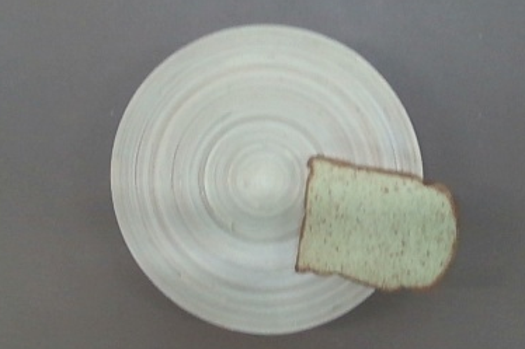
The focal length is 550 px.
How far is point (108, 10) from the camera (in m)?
0.553
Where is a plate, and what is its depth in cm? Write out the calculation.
Position in the image: (216, 178)
Edges: (199, 318), (318, 34)
Span in pixels = √((318 - 199)² + (318 - 34)²) = 308 px
Real span ≈ 30.6 cm
Distance = focal length × real span / span in pixels = 550 × 30.6 / 308 = 54.6 cm
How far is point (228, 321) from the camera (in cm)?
55.3
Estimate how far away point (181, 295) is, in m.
0.560
